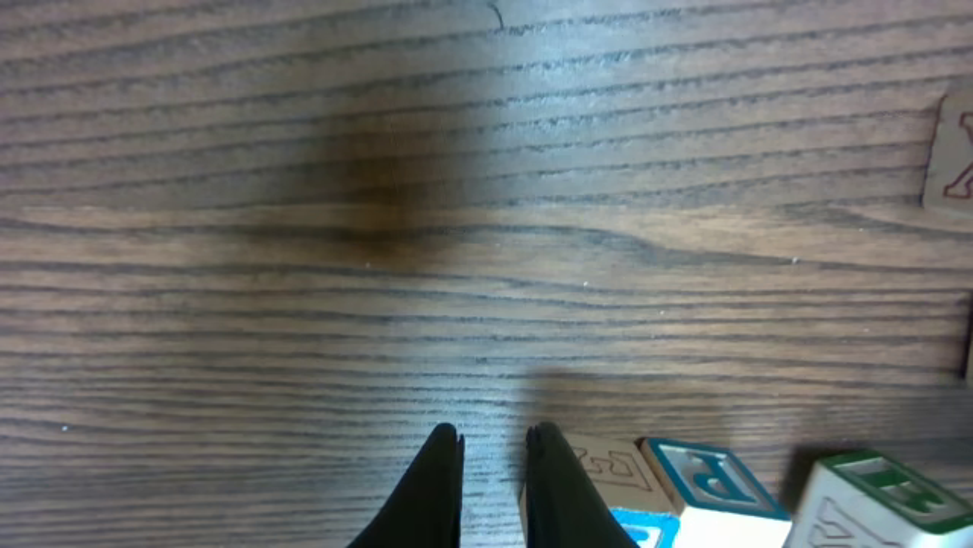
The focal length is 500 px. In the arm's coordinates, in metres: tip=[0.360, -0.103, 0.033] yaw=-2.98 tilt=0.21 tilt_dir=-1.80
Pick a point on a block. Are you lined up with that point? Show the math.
Block: pixel (732, 515)
Going straight down, the gripper lands at: (473, 361)
Error right in the picture ≈ 0.062 m
Error up in the picture ≈ -0.029 m
Picture right, in the arm's axes = (cos(yaw), sin(yaw)) = (cos(-2.98), sin(-2.98)) = (-0.987, -0.161)
Picture up, in the arm's axes = (-sin(yaw), cos(yaw)) = (0.161, -0.987)
Move = error right × picture right + error up × picture up = 0.062 × (-0.987, -0.161) + (-0.029) × (0.161, -0.987) = (-0.066, 0.019) m
Target = tip + move = (0.360, -0.103) + (-0.066, 0.019) = (0.294, -0.084) m
Distance to move = √((-0.066)² + 0.019²) = 0.069 m
Lined up (within 0.02 m)? 0.069 ≥ 0.02, so no
